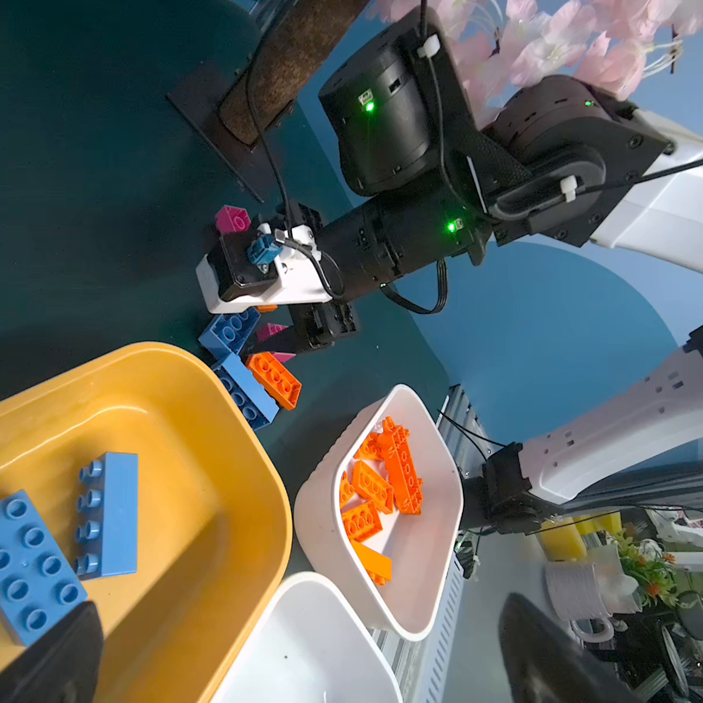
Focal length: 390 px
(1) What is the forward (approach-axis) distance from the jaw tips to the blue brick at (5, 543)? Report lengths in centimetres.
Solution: That'd be 8.1 centimetres.
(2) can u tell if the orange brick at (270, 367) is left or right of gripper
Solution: Confirmed: left.
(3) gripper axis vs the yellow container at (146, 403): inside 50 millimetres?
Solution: no
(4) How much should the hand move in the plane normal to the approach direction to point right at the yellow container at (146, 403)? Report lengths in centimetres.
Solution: The alignment correction needed for the yellow container at (146, 403) in the gripper frame is 10.5 centimetres left and 4.8 centimetres down.
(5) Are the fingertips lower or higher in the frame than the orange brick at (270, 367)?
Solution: The fingertips are lower in the frame.
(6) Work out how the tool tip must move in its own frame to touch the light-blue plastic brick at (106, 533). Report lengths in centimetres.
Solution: Shift 10.3 centimetres left, 7.5 centimetres down and 10.0 centimetres forward.
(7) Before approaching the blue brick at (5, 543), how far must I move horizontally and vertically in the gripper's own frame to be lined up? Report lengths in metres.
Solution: The alignment correction needed for the blue brick at (5, 543) in the tool frame is 0.141 metres left and 0.061 metres down.
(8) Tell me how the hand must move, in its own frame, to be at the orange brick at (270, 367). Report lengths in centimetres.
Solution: The hand-frame displacement from the fingertips to the orange brick at (270, 367) is 2.4 centimetres left, 7.1 centimetres down and 29.3 centimetres forward.
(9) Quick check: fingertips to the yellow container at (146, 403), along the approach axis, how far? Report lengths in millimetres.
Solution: Approx. 185 millimetres.
